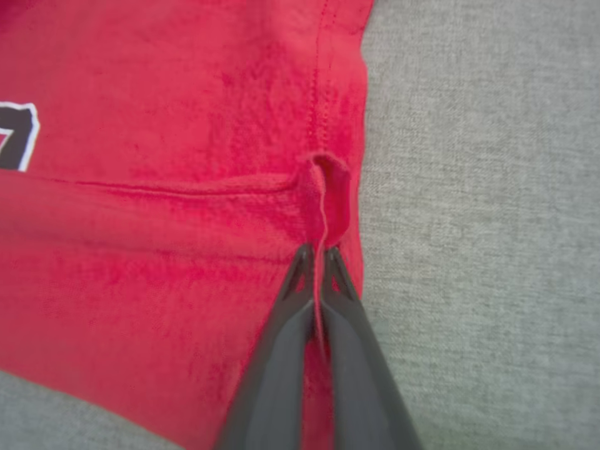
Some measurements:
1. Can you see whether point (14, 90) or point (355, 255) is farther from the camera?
Point (14, 90)
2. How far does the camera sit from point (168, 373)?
Approximately 106 millimeters
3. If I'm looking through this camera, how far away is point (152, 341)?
Approximately 109 millimeters
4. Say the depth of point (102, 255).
Approximately 118 millimeters
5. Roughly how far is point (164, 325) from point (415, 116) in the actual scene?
Approximately 120 millimeters
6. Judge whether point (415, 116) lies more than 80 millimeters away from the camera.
Yes
